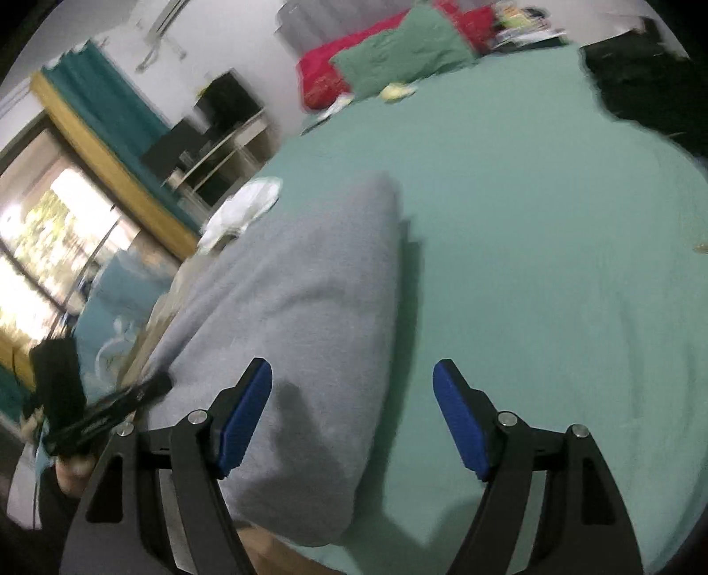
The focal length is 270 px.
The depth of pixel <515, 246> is 0.19 m.
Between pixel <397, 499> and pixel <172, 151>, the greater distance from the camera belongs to pixel <172, 151>.
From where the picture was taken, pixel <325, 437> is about 0.12 m away.
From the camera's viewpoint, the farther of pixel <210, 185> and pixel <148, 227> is pixel <210, 185>.
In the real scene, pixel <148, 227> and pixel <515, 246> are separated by 1.91 m, point to point.
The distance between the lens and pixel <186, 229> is 1.48 m.
